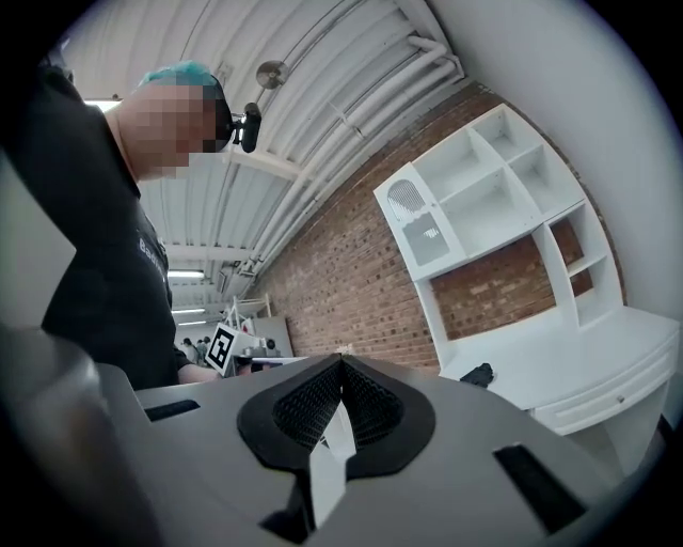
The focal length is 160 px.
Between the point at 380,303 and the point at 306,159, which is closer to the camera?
the point at 380,303

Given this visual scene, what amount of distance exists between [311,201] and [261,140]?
0.856 metres

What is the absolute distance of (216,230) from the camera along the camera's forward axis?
6.961 feet

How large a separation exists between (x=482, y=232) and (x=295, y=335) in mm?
2472

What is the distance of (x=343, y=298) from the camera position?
164.9cm

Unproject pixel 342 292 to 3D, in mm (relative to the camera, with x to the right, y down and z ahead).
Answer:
(-18, 206, 1663)

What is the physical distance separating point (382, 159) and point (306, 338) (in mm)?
2276

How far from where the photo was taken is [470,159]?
780 mm

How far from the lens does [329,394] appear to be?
0.089 meters

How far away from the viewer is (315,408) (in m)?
0.076

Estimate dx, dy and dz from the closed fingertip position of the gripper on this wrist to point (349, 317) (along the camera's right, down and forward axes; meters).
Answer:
(0.065, 0.404, 1.481)

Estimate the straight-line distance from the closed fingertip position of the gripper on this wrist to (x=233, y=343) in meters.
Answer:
0.184

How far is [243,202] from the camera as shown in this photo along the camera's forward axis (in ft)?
6.227

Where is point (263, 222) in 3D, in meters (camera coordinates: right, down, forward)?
(-1.293, -0.795, 2.376)

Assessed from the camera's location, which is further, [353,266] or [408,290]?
[353,266]

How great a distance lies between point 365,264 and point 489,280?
98.2cm

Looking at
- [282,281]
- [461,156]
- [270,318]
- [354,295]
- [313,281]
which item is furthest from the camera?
[282,281]

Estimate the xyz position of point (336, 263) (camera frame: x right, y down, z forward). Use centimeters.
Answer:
(-7.5, -9.7, 172.6)

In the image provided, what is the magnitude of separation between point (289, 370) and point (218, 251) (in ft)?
10.825

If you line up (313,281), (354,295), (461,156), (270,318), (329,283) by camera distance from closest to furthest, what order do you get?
(461,156) → (354,295) → (329,283) → (313,281) → (270,318)

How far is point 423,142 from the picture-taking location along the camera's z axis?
42.28 inches

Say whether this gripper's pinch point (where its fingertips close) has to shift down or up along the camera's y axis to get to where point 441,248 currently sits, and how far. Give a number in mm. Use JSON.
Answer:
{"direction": "up", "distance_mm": 174}

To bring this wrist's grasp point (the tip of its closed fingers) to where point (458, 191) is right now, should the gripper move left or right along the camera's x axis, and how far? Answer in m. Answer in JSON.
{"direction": "right", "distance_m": 0.596}

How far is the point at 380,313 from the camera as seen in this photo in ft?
4.447

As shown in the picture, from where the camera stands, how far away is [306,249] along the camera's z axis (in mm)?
2101

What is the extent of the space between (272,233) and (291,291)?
34.91 inches

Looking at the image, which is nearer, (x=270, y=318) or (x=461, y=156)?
(x=461, y=156)
